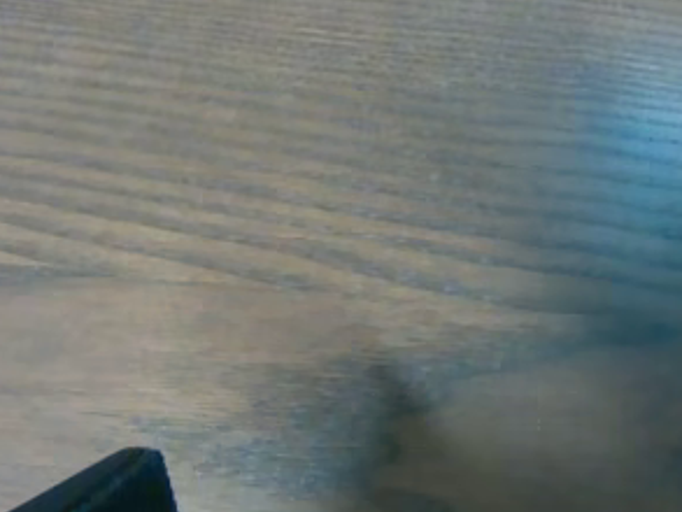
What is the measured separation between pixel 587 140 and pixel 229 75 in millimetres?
104

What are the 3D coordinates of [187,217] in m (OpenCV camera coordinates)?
(-0.038, -0.010, 0.208)

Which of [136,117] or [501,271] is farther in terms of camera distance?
[136,117]

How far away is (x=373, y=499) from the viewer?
0.171 meters

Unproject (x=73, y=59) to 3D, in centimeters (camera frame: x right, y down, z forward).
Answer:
(-7.5, -5.7, 23.7)

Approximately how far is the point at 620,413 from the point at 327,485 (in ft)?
0.222

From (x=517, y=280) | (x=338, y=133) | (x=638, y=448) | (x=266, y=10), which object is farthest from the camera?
(x=266, y=10)

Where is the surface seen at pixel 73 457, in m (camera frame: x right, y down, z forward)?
(-0.058, 0.045, 0.188)

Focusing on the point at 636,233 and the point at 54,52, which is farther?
the point at 54,52

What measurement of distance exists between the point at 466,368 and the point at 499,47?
9.6 cm

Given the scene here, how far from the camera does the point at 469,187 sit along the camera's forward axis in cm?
19.7

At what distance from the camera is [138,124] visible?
22.3 centimetres

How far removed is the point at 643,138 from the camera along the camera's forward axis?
193mm

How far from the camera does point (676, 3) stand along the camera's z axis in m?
0.209

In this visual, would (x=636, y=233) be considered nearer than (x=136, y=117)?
Yes

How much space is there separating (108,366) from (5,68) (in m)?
0.100

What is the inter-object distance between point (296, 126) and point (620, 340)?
104 millimetres

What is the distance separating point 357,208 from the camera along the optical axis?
20.0 cm

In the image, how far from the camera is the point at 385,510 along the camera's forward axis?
0.555 ft

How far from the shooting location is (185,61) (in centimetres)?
23.0

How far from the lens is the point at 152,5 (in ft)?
0.790

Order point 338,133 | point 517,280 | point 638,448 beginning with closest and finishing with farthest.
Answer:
point 638,448
point 517,280
point 338,133
